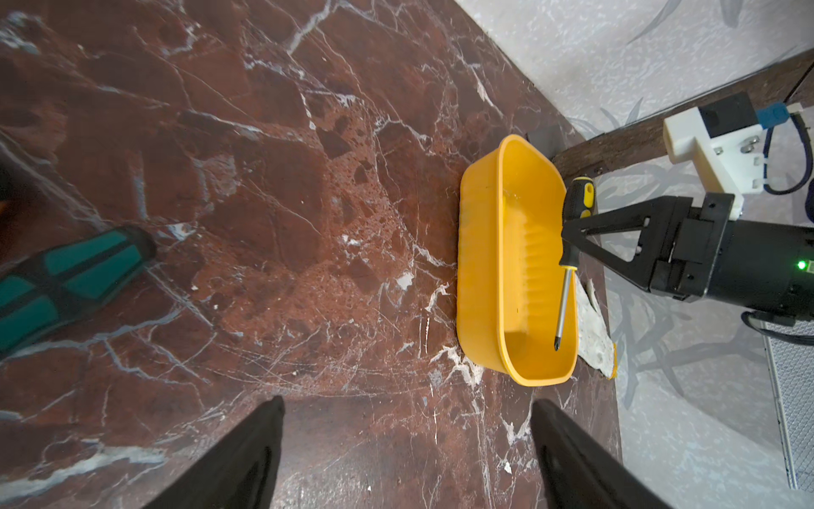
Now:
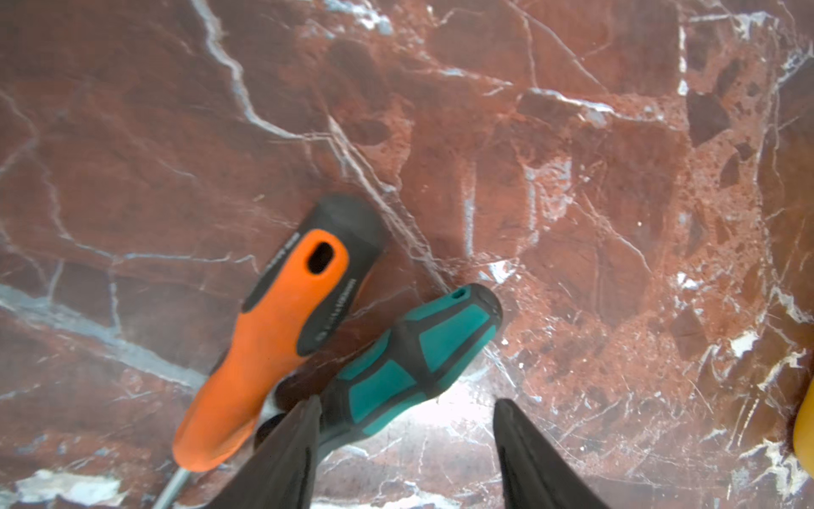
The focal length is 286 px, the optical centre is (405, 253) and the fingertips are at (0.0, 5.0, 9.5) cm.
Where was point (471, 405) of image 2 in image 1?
[164, 347]
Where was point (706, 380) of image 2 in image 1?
[387, 307]
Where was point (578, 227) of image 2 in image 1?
[250, 201]
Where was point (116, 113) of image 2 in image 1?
out of view
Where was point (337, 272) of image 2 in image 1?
out of view
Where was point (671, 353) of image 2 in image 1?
[353, 289]
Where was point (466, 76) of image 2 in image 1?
[124, 93]
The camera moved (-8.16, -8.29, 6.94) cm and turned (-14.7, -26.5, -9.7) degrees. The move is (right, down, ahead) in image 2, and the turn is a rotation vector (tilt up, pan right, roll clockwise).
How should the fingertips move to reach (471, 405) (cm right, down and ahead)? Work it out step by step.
In image 1: (164, 347)
Lens distortion: small
Corrected for the turn = (164, 347) rotated by (14.7, 26.5, 9.7) degrees = (336, 236)
Shift in y = 236 − 405 = -169 px
Pixels from centre = 236 − 253 = -17 px
Depth = (focal length × move down − pixels from centre × move ahead) / shift = (286 × (-8.29) − (-17) × 6.94) / (-169) = (-2370.94 − (-117.98)) / (-169) = -2252.96 / (-169) = 13.3 cm
Right of the camera ≈ 3.1 cm
Down from the camera ≈ 6.6 cm
Offset = (right, down, depth) − fingertips = (3.1, 6.6, 13.3) − (0.0, 5.0, 9.5) = (3.1, 1.6, 3.8) cm
Between the fingers? no
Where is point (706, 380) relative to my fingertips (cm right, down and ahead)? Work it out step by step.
In image 1: (387, 307)
Lens distortion: small
Corrected for the turn = (387, 307) rotated by (14.7, 26.5, 9.7) degrees = (522, 241)
Shift in x = 522 − 706 = -184 px
Pixels from centre = 522 − 405 = 117 px
Depth = (focal length × move right − pixels from centre × move ahead) / shift = (286 × (-8.16) − 117 × 6.94) / (-184) = (-2333.76 − 811.98) / (-184) = -3145.74 / (-184) = 17.1 cm
Right of the camera ≈ 18.1 cm
Down from the camera ≈ 7.2 cm
Offset = (right, down, depth) − fingertips = (18.1, 7.2, 17.1) − (0.0, 5.0, 9.5) = (18.1, 2.2, 7.6) cm
Between the fingers? no
